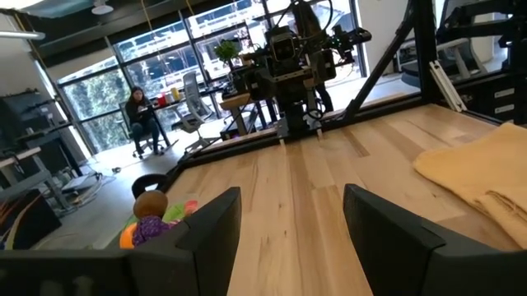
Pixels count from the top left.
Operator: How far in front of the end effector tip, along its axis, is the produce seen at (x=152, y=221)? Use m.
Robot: 0.208
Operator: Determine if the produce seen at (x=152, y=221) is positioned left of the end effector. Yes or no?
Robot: yes
